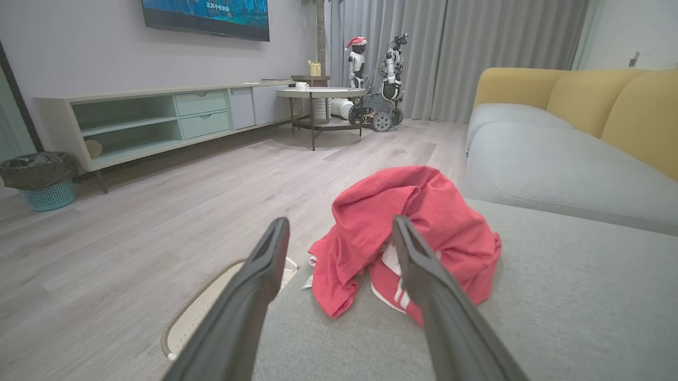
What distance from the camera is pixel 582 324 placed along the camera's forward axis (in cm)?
25.5

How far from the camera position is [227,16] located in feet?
6.873

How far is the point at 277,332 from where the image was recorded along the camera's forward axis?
0.929 feet

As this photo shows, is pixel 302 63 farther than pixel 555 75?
Yes

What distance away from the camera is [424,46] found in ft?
10.887

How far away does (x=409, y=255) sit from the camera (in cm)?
8.5

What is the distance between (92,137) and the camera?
1483 mm

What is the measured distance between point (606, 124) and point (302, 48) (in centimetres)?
306.6

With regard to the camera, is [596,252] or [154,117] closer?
[596,252]

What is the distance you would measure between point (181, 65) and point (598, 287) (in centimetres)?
249.3

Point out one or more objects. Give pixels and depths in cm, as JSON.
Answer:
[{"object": "round table", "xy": [320, 95], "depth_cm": 203.1}, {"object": "TV console", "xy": [159, 119], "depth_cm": 160.8}, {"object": "garment", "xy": [445, 219], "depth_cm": 25.5}]

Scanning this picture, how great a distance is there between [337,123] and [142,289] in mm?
2833

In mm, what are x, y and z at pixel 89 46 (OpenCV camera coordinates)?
(-1433, -898, 1392)

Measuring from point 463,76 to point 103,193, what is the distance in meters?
3.791

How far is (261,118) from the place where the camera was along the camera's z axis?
2.335 m

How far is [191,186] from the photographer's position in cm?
150.9

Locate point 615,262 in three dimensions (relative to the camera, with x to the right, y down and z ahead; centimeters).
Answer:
(37.5, 8.1, 33.3)
